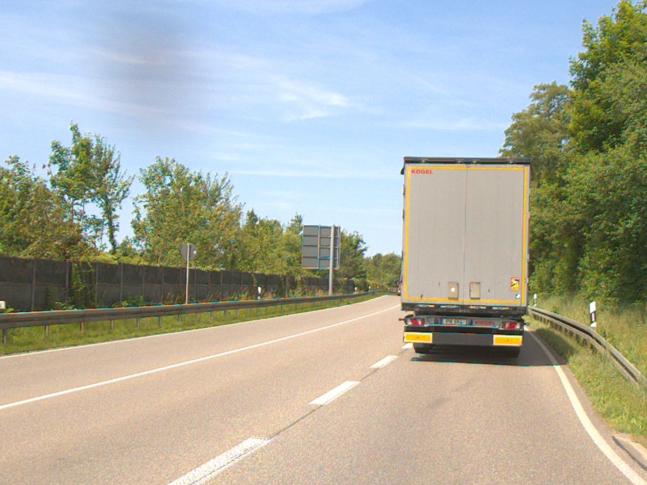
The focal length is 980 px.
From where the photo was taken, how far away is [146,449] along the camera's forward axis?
8.99m

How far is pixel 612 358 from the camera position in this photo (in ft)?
58.0

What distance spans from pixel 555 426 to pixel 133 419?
4.77m

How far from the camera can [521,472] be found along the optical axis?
8.28 metres

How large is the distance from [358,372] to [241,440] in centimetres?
773

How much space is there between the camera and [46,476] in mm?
7614

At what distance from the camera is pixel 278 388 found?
14410mm

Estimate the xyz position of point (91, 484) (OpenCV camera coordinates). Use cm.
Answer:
(-173, 172, 724)

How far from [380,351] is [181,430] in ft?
41.8

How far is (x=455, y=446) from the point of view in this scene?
30.9 feet

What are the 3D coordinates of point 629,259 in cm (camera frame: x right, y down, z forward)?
(1243, 65, 3946)

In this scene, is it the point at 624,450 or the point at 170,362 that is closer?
the point at 624,450

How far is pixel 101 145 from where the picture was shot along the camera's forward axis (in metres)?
51.8

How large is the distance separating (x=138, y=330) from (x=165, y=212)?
25.1 m

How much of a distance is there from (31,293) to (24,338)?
3107 mm

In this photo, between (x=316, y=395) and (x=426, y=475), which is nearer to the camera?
(x=426, y=475)

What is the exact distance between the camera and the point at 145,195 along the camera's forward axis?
47415 mm

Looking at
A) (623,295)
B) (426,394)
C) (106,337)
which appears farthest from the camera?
(623,295)

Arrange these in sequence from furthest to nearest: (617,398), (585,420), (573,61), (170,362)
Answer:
(573,61)
(170,362)
(617,398)
(585,420)

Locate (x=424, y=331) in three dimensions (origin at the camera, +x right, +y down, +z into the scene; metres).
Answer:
(2.05, 1.72, 19.69)

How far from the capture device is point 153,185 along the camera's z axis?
45876mm

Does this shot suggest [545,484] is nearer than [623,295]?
Yes

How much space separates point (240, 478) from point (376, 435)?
2730 millimetres
